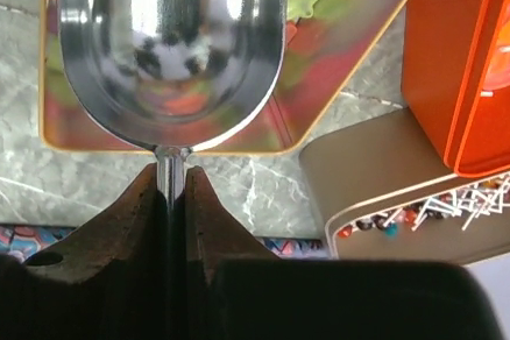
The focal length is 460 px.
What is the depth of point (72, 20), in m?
0.113
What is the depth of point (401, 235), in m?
0.424
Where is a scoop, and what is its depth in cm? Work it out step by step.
Position in the image: (171, 27)
Opposite edges: (64, 72), (278, 72)
Apparent size = 278 - 64 = 214 px
Real size ~ 5.5 cm
Distance = focal length * real size / apparent size = 460 * 5.5 / 214 = 11.8 cm
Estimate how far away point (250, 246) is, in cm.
8.2
